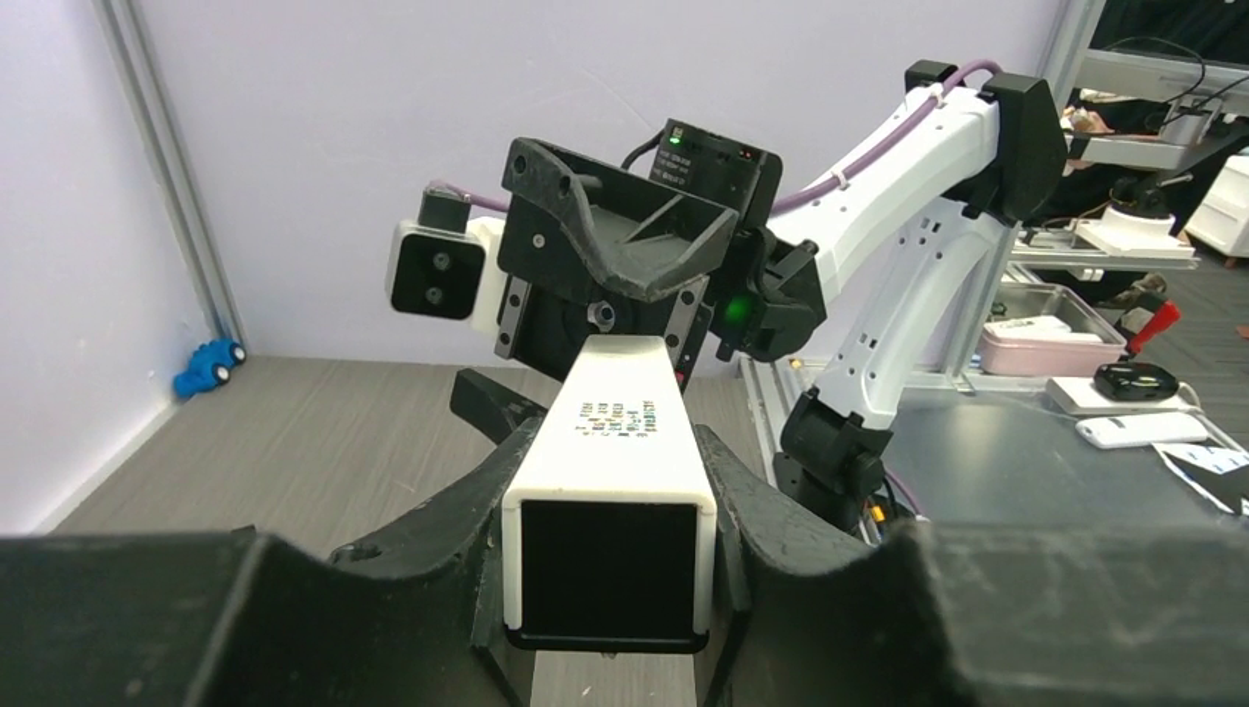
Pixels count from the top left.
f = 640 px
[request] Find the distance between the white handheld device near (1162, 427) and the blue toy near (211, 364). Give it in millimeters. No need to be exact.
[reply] ~1183 millimetres
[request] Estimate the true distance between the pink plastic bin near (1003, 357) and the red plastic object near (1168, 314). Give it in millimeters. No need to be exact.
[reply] ~223 millimetres
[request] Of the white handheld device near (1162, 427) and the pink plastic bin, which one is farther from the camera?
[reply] The pink plastic bin
